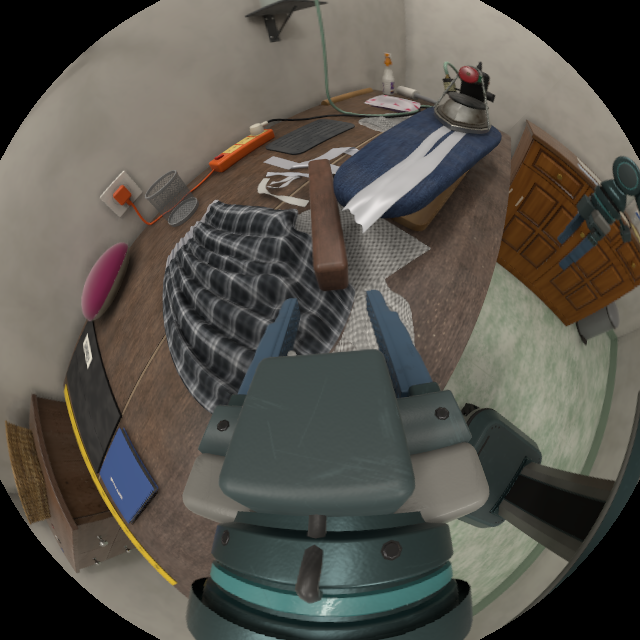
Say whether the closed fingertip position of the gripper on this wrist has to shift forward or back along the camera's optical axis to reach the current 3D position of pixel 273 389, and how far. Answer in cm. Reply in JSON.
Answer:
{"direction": "back", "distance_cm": 12.5}

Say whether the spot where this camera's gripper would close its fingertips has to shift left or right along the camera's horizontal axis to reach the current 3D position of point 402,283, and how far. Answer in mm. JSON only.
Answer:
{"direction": "right", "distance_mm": 90}

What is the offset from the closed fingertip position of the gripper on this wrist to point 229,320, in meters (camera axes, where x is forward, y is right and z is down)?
(0.060, -0.112, 0.013)

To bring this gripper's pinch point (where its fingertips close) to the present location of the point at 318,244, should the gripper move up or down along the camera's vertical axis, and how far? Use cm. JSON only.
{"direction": "up", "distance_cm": 6.6}

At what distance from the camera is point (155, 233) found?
0.370 meters

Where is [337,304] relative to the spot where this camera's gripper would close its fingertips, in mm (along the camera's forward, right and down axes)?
(78, 10, -5)

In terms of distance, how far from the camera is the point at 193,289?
0.807ft

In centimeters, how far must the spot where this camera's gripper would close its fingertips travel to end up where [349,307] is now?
7.8

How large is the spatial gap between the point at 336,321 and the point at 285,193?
0.835 feet

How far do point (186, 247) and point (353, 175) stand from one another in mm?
295

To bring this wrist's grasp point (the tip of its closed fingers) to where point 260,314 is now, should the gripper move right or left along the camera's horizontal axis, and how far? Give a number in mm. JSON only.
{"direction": "left", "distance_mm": 75}

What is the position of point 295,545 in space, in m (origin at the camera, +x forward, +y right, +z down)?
(0.021, -0.004, 0.037)

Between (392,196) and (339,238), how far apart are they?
0.071 metres

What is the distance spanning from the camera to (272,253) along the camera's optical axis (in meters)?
0.257

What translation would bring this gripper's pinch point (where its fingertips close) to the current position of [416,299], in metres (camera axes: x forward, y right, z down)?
(0.069, 0.105, -0.012)

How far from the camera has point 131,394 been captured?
249 millimetres

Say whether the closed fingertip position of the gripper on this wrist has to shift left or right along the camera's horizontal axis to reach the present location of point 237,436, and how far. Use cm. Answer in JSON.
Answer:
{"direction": "left", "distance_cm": 2.5}

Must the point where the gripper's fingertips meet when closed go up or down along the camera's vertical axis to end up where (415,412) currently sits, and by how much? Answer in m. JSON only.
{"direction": "down", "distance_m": 0.040}

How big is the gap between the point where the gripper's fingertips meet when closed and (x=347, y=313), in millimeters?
76

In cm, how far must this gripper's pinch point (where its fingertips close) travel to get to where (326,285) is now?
7.1
